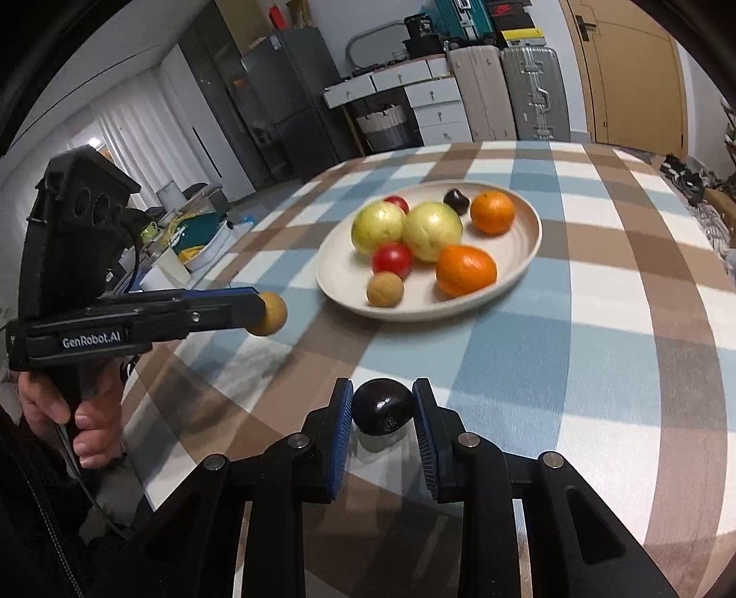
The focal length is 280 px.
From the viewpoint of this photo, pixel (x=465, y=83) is 1171 millimetres away.
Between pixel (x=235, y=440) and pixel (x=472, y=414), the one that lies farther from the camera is pixel (x=235, y=440).
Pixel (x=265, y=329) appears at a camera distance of 156 millimetres.
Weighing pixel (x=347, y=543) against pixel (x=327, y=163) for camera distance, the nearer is pixel (x=347, y=543).
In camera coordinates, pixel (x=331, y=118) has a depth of 1754 millimetres.
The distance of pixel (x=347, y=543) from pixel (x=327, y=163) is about 2406 millimetres.
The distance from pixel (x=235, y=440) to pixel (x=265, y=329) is 94 millimetres.
